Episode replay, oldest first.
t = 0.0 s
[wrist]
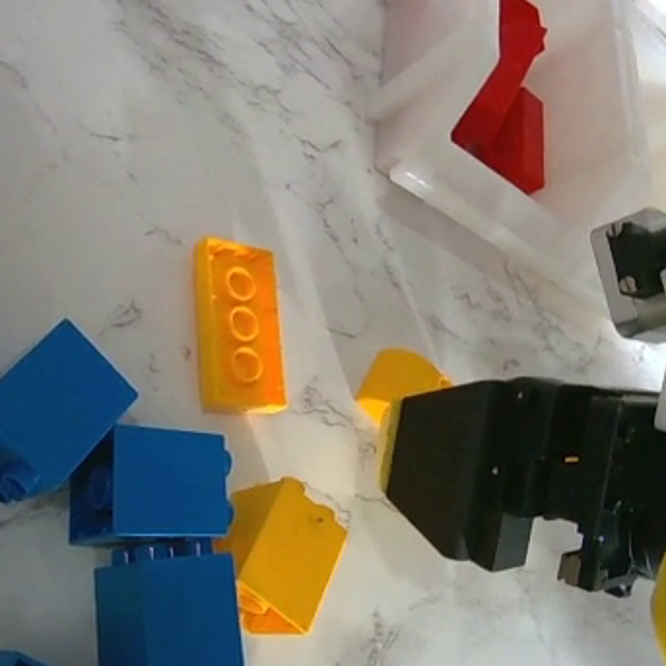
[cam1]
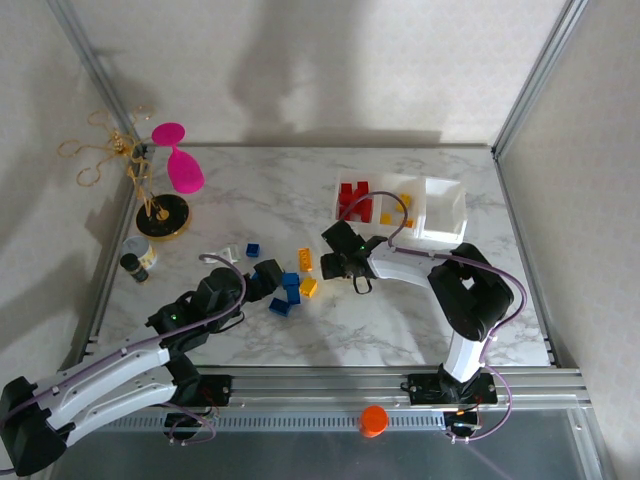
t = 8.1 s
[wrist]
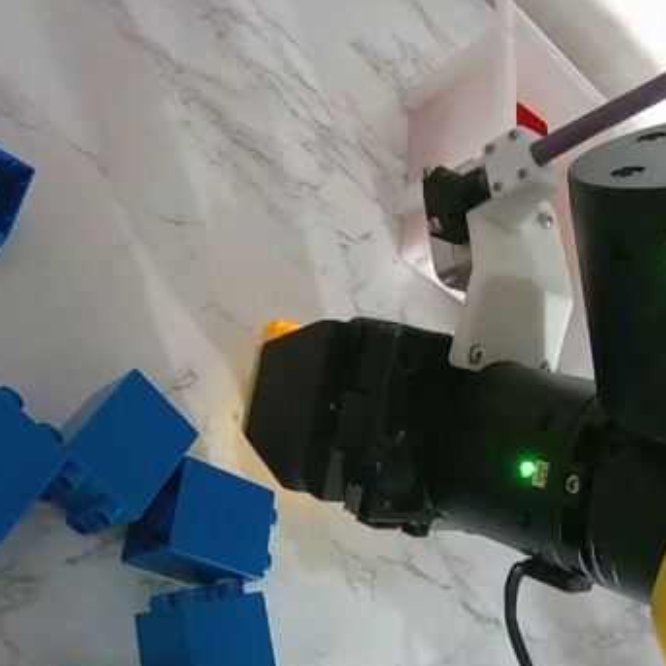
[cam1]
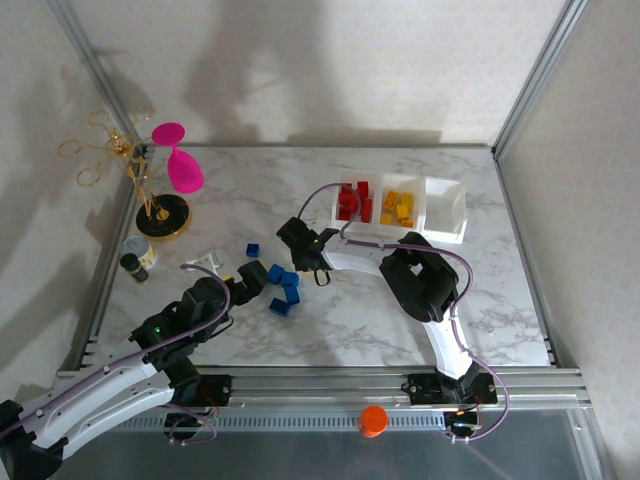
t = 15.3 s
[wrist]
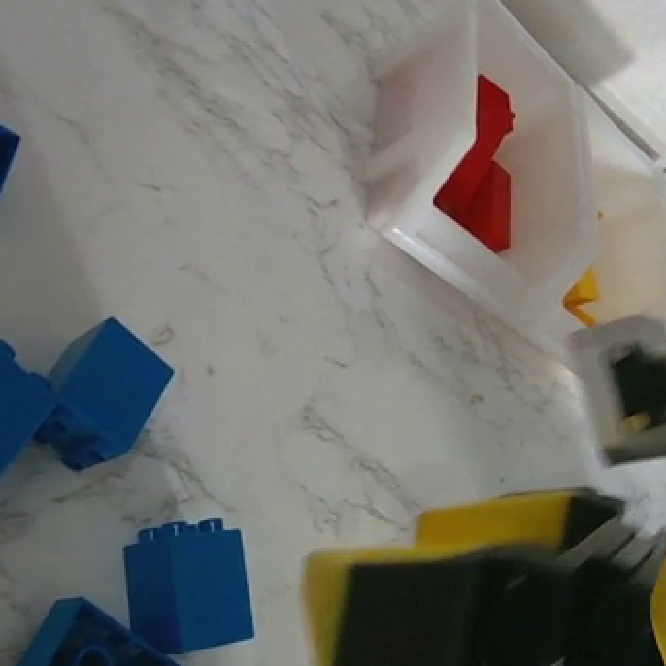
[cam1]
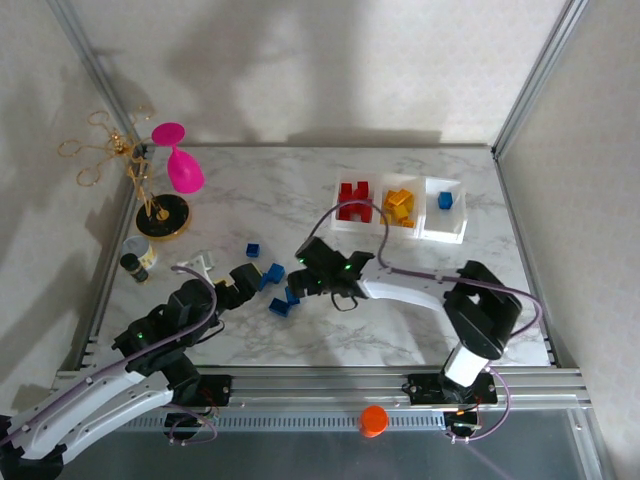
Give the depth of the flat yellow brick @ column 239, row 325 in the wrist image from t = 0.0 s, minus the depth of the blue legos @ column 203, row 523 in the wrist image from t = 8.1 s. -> 4.1cm.
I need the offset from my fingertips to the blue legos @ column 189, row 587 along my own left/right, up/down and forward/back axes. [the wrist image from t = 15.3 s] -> Left: 2.9cm, down: 12.9cm and forward: 11.3cm.
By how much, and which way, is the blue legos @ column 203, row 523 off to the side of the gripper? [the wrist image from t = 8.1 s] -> Left: 2.3cm.
